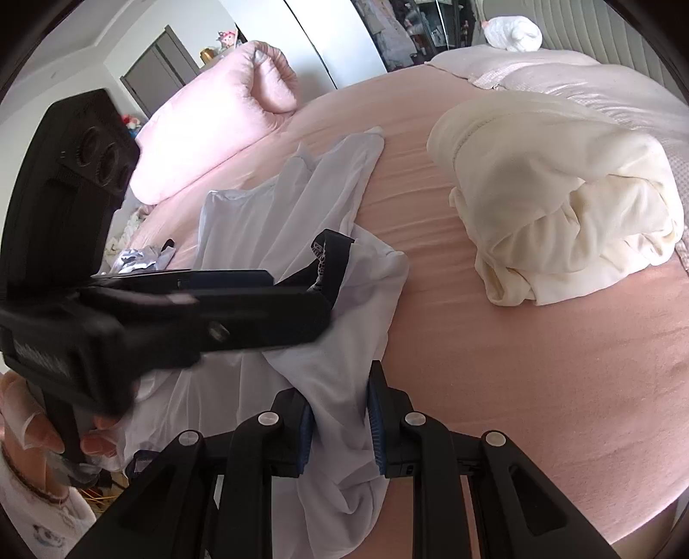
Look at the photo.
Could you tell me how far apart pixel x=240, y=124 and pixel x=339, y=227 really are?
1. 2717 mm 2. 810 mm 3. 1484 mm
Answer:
2.
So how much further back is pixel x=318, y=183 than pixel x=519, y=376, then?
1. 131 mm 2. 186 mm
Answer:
2.
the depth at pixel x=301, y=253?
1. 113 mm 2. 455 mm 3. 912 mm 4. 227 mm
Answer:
4.
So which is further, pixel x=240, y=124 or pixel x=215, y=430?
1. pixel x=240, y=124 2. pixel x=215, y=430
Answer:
1.
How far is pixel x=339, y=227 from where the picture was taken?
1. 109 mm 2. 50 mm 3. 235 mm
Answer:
3.
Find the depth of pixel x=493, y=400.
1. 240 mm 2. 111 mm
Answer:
2.
